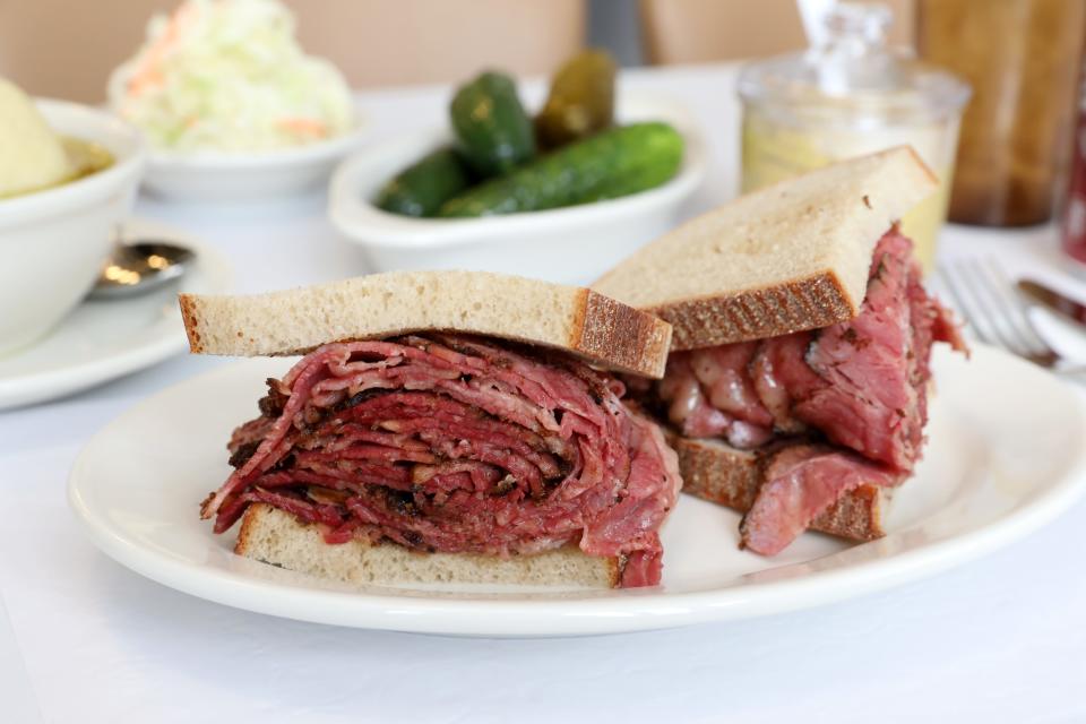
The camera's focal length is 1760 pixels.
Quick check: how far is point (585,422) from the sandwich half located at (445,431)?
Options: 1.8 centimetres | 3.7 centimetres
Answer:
3.7 centimetres
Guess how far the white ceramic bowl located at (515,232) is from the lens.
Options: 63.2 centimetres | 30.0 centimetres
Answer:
63.2 centimetres
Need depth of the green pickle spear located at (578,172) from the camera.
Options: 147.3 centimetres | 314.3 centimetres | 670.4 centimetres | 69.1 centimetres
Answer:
69.1 centimetres
